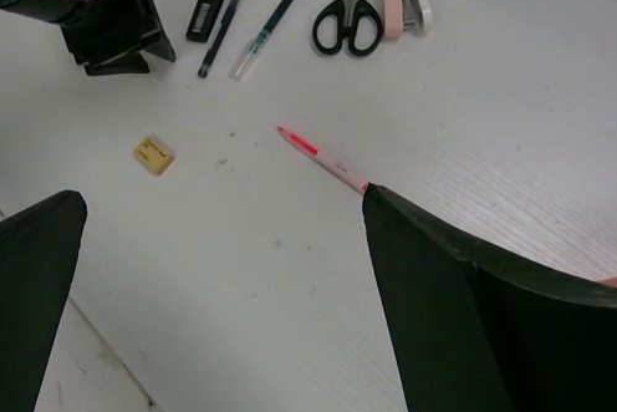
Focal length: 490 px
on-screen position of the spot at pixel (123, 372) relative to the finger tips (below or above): Below.
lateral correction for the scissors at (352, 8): 0.114 m right.
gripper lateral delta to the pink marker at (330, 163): 0.083 m right.
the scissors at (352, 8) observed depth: 0.465 m.
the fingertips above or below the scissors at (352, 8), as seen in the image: Below.
